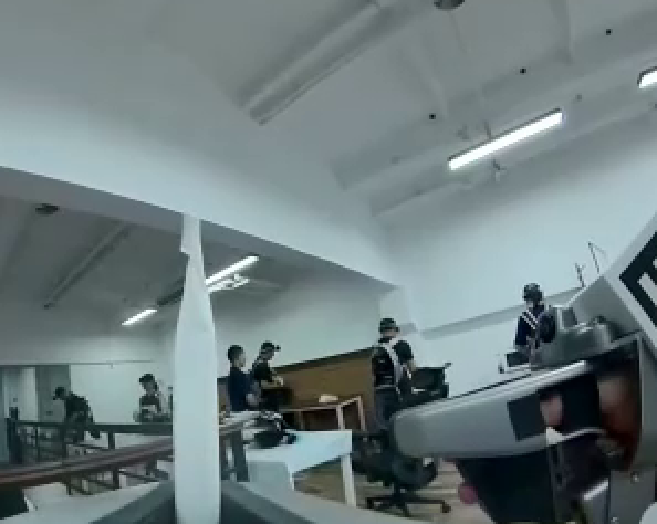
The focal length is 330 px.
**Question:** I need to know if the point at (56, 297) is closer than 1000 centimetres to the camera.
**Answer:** yes

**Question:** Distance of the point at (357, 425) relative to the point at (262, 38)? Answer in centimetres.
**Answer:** ~561.4 centimetres

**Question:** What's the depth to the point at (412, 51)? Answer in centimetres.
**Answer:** ~327.2 centimetres

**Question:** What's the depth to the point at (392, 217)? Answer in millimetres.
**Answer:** ~5848 millimetres

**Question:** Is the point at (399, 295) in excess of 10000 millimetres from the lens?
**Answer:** no

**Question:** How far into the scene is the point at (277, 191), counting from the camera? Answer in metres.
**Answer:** ~3.117 metres

